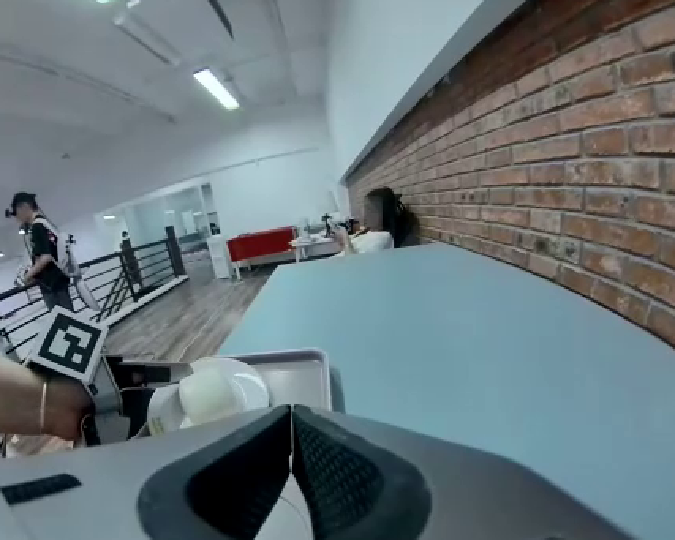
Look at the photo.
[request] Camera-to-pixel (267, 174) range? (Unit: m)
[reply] 4.22
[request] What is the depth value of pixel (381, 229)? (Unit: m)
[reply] 1.46
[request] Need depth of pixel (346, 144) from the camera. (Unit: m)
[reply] 2.66
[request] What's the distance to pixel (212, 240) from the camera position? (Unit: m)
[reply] 4.18
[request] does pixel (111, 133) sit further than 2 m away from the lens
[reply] Yes.
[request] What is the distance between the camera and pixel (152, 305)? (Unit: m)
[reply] 3.30
